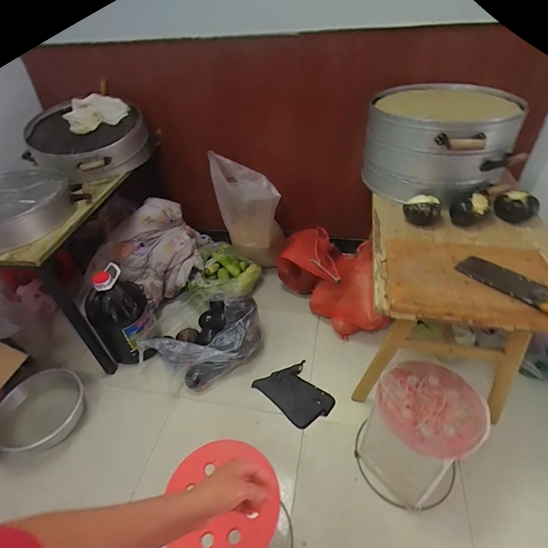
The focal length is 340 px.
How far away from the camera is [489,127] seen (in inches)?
48.41

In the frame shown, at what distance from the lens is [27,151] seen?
1.655m

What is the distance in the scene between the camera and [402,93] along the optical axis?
1.553 meters

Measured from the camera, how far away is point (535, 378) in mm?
1475

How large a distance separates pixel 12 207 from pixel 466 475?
6.596ft

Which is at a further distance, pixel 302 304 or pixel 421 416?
pixel 302 304

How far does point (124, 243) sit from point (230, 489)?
1.619 m

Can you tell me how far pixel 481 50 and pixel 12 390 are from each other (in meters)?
2.670

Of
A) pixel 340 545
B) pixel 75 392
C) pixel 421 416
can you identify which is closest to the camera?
pixel 421 416

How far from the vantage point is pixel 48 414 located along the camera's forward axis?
60.26 inches

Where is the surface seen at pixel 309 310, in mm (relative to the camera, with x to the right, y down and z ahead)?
(190, 198, 1840)

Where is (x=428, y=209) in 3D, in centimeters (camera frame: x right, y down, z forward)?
(54.6, -22.9, 120.3)

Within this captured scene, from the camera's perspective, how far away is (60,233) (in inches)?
49.16

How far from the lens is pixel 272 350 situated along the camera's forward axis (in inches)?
66.73

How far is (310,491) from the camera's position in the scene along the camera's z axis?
1.248 metres

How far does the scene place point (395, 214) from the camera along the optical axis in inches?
51.29

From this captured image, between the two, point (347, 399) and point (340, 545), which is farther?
point (347, 399)

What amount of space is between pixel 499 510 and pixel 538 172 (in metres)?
1.453

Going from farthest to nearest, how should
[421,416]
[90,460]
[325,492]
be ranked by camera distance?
[90,460]
[325,492]
[421,416]

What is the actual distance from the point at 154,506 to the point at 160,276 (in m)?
1.545

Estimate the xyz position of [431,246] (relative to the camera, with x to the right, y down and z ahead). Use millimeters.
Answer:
(519, -89, 1120)

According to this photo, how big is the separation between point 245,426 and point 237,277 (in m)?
0.831

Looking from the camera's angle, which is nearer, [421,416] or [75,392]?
[421,416]
